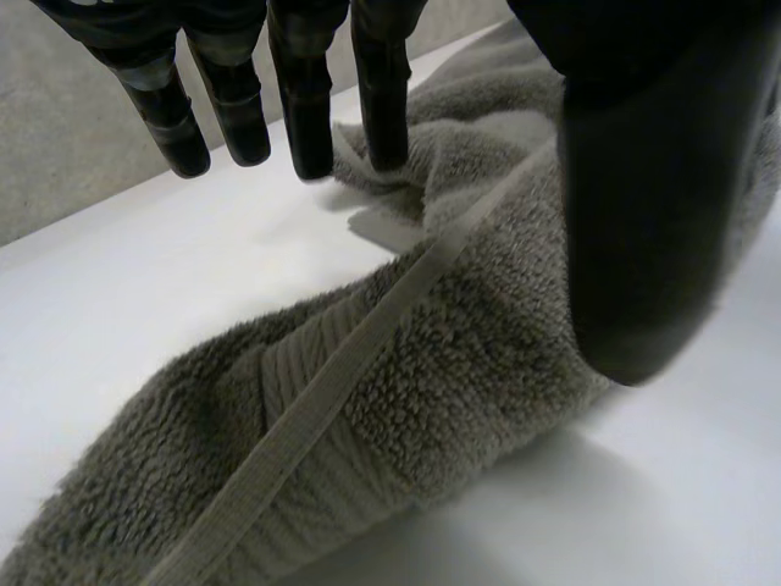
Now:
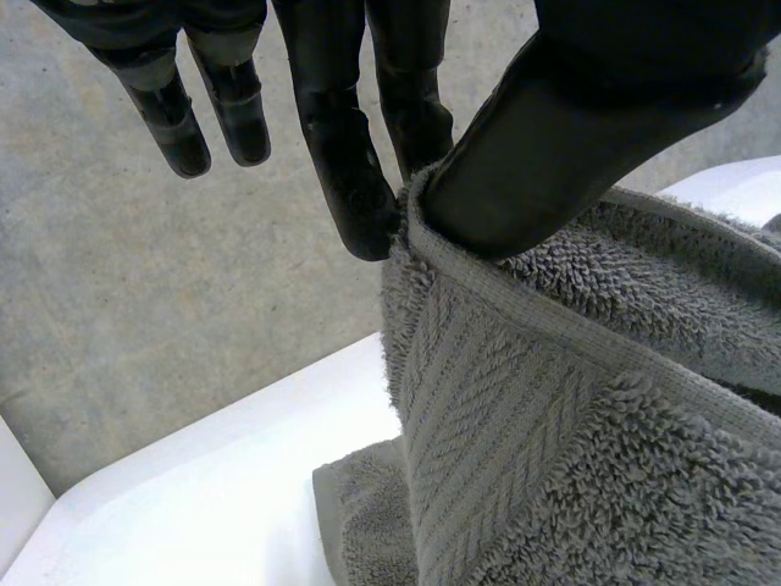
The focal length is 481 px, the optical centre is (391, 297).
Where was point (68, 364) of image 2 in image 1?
out of view
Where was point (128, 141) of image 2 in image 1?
out of view
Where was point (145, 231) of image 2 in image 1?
out of view
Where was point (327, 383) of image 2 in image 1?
[58, 242]
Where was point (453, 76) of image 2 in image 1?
out of view
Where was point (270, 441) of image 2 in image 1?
out of view
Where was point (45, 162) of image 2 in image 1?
out of view
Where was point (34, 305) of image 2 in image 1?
out of view
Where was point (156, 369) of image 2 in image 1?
out of view
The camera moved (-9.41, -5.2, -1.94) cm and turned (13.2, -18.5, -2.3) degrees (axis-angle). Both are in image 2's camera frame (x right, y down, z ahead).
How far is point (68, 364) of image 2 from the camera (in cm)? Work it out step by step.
Match in image 1: out of view, so can't triangulate
Estimated depth ≈ 62.2 cm
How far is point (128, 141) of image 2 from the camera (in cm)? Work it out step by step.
Match in image 1: out of view, so can't triangulate
Estimated depth ≈ 61.5 cm
